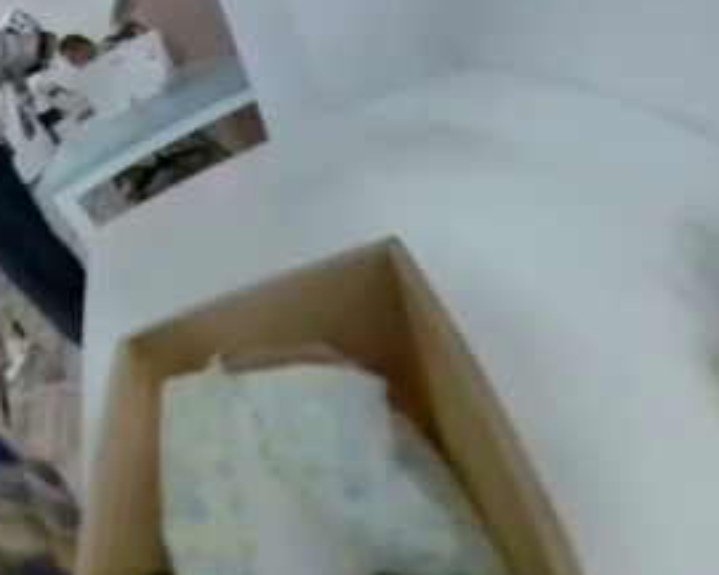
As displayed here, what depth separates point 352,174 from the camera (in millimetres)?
411

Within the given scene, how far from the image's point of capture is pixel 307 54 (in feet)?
2.458

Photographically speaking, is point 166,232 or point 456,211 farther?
point 166,232

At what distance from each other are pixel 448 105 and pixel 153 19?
2817 millimetres

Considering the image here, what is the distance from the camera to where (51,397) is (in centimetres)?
142.3

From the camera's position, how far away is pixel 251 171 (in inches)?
18.63

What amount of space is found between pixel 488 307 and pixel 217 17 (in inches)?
119.86

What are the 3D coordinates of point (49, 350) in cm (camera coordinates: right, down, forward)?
(-163.1, 26.2, 171.3)

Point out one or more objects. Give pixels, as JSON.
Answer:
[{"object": "wooden holder", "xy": [496, 437]}, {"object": "tissues", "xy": [259, 571]}]

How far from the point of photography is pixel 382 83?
79.8cm

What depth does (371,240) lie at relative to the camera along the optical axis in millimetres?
316

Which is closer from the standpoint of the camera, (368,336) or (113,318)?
(368,336)

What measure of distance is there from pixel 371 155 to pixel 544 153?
16.9 cm

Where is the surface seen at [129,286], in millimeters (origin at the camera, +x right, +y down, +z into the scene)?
(-213, -9, 339)

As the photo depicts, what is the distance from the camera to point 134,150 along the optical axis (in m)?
1.053

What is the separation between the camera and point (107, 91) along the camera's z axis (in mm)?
1394

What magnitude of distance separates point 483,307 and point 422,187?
157 millimetres

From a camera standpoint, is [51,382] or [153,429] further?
[51,382]
